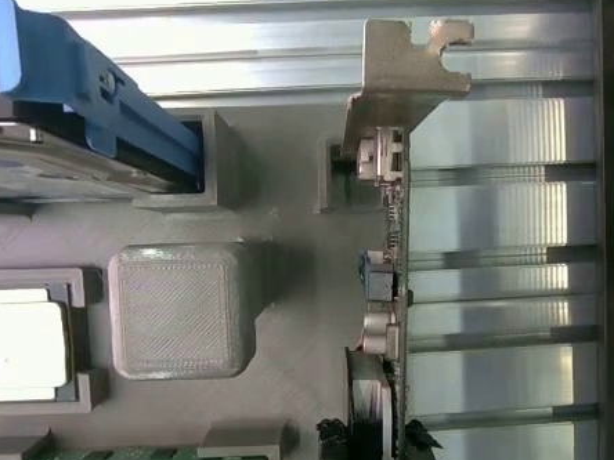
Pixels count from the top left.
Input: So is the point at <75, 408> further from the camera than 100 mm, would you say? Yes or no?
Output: Yes
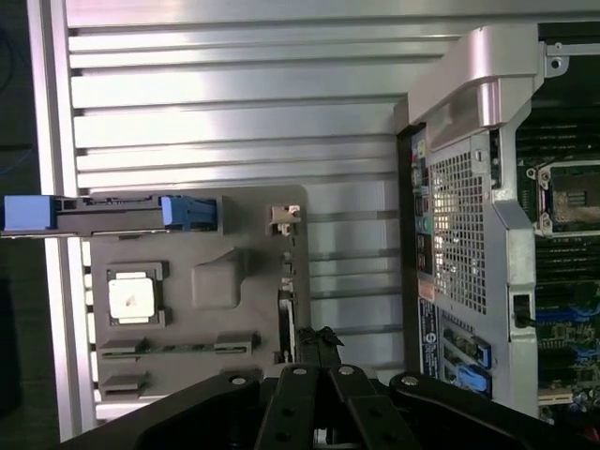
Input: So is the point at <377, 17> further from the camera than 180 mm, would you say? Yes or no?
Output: Yes
